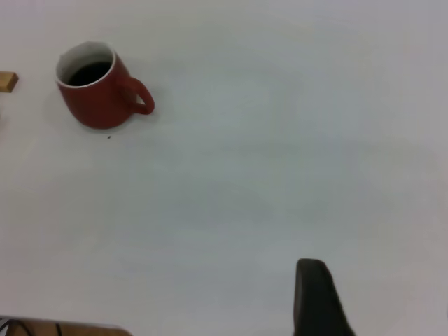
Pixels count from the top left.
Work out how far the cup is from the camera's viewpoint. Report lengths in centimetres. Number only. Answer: 53.6
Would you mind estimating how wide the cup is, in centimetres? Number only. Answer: 9.0
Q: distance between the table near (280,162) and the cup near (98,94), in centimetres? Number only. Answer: 24.5
